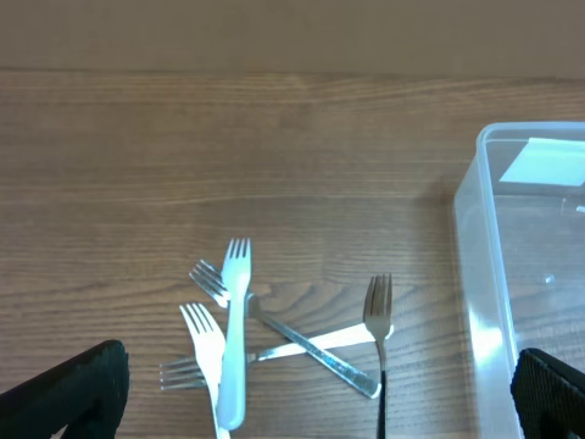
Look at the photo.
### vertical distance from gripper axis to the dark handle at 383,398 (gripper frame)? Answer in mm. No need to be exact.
199 down

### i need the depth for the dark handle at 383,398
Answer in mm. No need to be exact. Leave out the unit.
322

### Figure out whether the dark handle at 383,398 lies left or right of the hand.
right

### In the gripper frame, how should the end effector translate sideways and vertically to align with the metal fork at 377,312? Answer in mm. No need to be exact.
48 to the right, 156 down

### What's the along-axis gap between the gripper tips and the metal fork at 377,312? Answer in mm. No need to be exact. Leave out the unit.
209

